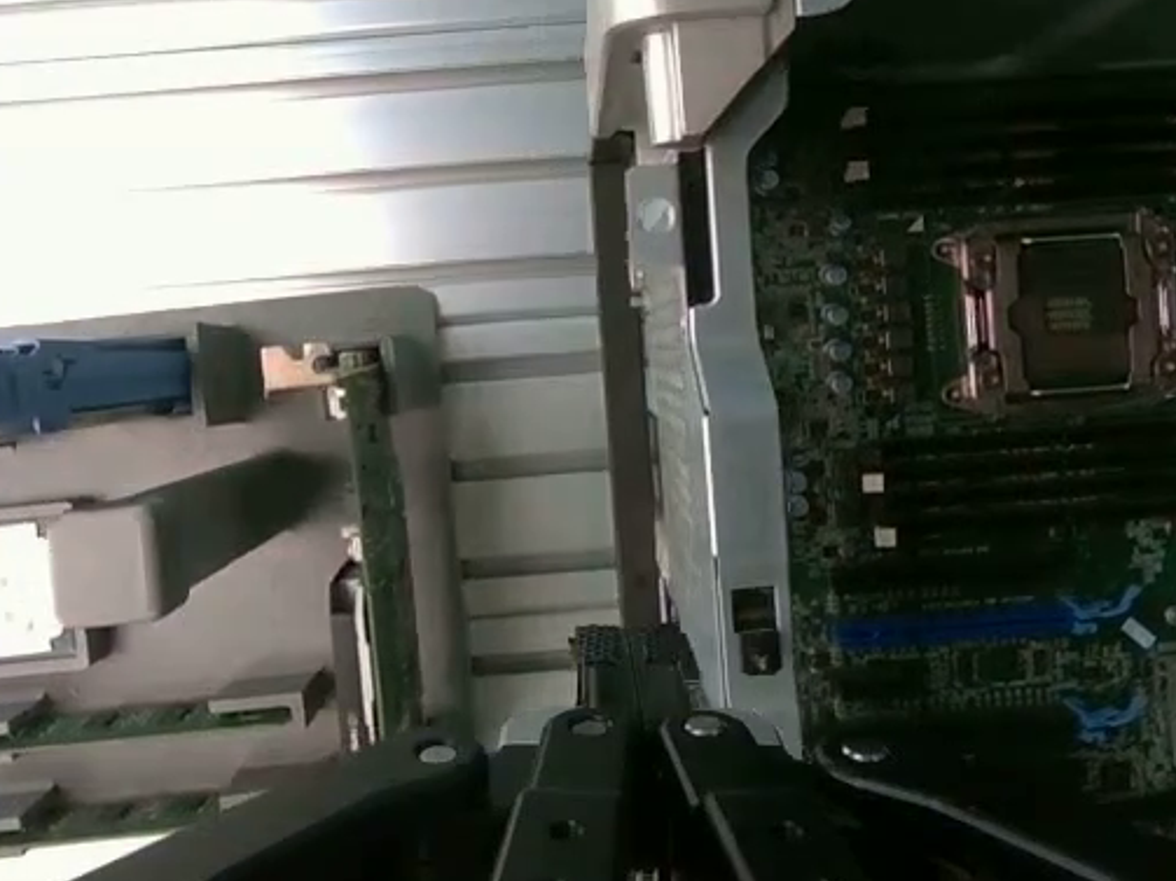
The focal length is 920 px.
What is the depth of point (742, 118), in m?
0.220
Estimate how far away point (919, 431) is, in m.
0.358
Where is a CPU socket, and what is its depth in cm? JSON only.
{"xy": [1067, 297], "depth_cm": 35.7}
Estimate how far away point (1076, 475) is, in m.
0.357
